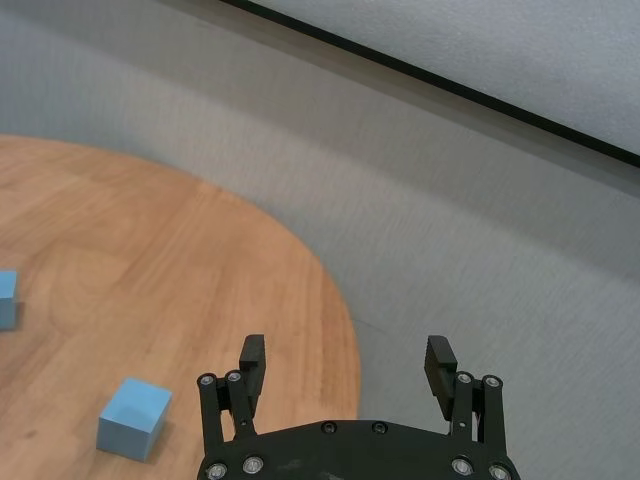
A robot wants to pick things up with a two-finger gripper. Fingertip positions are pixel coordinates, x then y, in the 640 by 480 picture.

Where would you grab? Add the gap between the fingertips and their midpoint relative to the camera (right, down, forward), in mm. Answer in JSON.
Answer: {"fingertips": [[92, 414], [176, 440]], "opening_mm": 54, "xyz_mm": [-115, 115, 243]}

